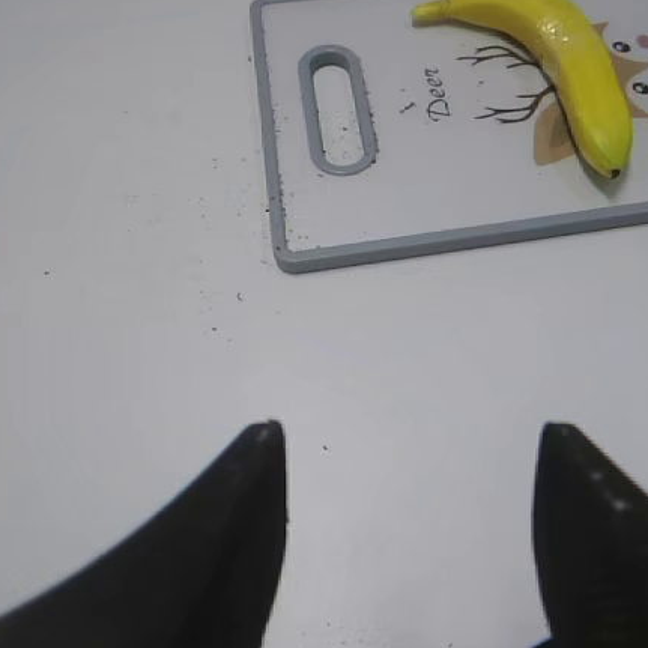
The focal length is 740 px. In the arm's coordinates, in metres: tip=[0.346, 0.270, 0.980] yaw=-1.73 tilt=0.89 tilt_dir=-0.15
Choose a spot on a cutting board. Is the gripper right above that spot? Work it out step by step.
Cutting board: pixel (417, 142)
Where the gripper would land: (408, 629)
Gap right in the image ≈ 0.006 m
Gap up in the image ≈ 0.267 m
Image right, in the arm's axes = (cos(yaw), sin(yaw)) = (cos(-1.73), sin(-1.73)) = (-0.159, -0.987)
Image up, in the arm's axes = (-sin(yaw), cos(yaw)) = (0.987, -0.159)
Move = gap right × image right + gap up × image up = 0.006 × (-0.159, -0.987) + 0.267 × (0.987, -0.159) = (0.263, -0.048) m
New position = tip + move = (0.346, 0.270) + (0.263, -0.048) = (0.609, 0.222) m
Length of the move = √(0.263² + (-0.048)²) = 0.267 m
Lined up (within 0.02 m)? 0.267 ≥ 0.02, so no
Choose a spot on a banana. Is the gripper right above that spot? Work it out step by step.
Banana: pixel (510, 3)
Where the gripper would land: (408, 629)
Gap right in the image ≈ 0.064 m
Gap up in the image ≈ 0.357 m
Image right, in the arm's axes = (cos(yaw), sin(yaw)) = (cos(-1.73), sin(-1.73)) = (-0.159, -0.987)
Image up, in the arm's axes = (-sin(yaw), cos(yaw)) = (0.987, -0.159)
Move = gap right × image right + gap up × image up = 0.064 × (-0.159, -0.987) + 0.357 × (0.987, -0.159) = (0.342, -0.120) m
New position = tip + move = (0.346, 0.270) + (0.342, -0.120) = (0.688, 0.150) m
Length of the move = √(0.342² + (-0.120)²) = 0.362 m
Lined up (within 0.02 m)? 0.362 ≥ 0.02, so no
